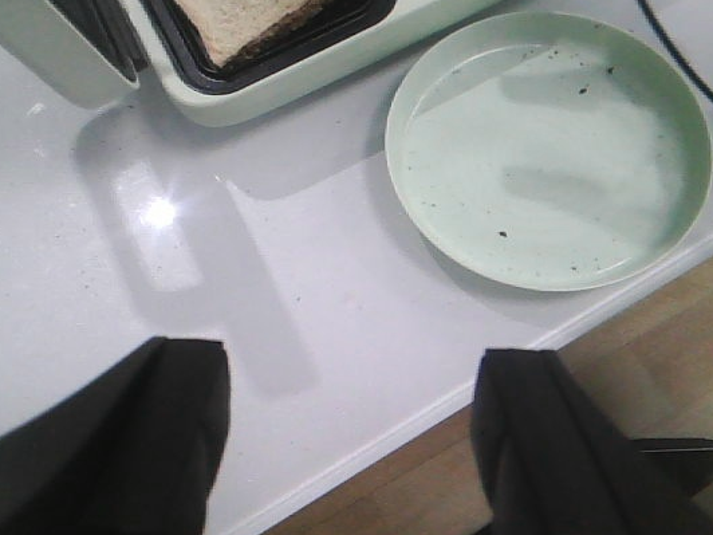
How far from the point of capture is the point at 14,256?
0.400m

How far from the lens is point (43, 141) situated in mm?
427

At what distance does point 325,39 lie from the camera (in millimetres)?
367

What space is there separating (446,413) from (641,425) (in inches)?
33.14

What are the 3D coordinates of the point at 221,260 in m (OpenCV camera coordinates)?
(-0.080, -0.004, 0.392)

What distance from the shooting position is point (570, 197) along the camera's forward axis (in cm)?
38.5

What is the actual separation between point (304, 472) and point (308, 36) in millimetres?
239

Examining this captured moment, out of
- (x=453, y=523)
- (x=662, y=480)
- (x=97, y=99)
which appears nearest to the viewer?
(x=662, y=480)

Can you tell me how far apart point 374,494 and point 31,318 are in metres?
0.833

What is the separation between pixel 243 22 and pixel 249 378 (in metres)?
0.196

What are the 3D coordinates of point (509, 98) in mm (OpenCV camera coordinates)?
(96, -106, 410)

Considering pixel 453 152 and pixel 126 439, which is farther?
pixel 453 152

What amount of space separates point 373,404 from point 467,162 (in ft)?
0.504

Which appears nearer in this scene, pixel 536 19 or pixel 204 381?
pixel 204 381

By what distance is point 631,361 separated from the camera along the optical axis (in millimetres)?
1108

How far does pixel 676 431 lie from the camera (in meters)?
1.066

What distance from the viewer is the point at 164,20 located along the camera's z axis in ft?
1.249

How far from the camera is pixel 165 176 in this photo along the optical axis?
0.413 meters

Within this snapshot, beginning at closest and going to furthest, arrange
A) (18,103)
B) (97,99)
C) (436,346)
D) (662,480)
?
(662,480), (97,99), (436,346), (18,103)

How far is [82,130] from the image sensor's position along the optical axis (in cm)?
42.8

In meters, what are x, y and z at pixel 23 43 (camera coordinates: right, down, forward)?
(-0.135, -0.091, 0.265)

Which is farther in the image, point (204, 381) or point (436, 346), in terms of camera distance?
point (436, 346)

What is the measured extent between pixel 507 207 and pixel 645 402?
0.835m
